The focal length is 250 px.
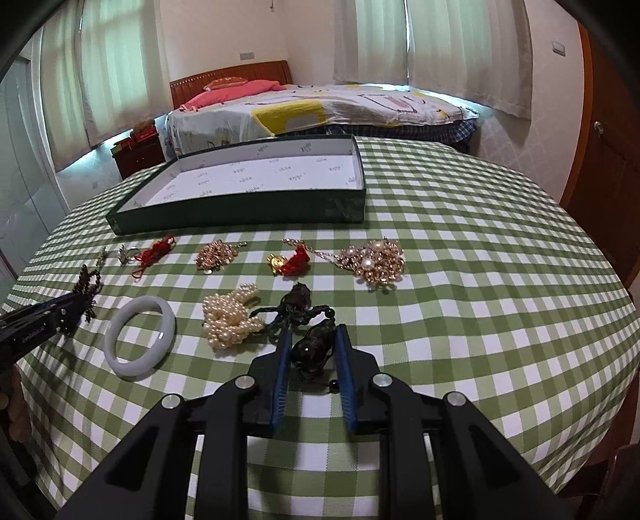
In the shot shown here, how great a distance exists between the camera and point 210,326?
0.135 metres

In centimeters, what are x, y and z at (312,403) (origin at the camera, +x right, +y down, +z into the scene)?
(0.0, 6.6, 11.4)

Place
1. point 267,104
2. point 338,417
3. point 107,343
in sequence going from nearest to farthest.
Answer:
point 338,417
point 107,343
point 267,104

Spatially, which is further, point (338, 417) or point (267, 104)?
point (267, 104)

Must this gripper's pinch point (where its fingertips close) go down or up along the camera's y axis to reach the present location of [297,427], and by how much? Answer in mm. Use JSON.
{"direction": "down", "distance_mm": 39}

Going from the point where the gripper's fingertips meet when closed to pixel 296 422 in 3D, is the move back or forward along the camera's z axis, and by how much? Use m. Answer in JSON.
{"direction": "back", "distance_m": 0.023}

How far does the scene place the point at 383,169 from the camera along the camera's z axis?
323mm

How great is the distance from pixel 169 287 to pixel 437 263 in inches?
8.73

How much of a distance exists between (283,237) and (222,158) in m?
0.275

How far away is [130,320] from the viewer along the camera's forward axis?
15.9cm

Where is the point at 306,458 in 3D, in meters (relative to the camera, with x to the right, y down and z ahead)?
(-0.002, 0.085, 0.091)

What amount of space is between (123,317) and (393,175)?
1.161 ft

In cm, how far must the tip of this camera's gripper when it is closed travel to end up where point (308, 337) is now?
1.1

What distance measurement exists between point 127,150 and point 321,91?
66.14 inches

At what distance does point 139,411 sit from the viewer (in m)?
0.107

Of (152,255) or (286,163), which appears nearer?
(152,255)

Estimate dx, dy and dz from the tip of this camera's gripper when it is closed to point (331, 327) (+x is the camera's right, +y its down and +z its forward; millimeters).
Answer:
(9, -9, 0)

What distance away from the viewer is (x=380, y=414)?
66 mm

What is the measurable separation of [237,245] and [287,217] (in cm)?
5.4

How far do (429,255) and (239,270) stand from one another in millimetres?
156

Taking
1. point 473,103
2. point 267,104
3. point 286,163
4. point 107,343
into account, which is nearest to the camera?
point 107,343

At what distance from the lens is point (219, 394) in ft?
0.228

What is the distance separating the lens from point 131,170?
5.208ft

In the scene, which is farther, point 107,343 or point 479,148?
point 479,148

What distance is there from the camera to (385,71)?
4.271 feet

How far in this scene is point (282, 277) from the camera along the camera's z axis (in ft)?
0.599

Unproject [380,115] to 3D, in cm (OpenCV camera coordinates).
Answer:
(24.7, -57.2, 71.8)
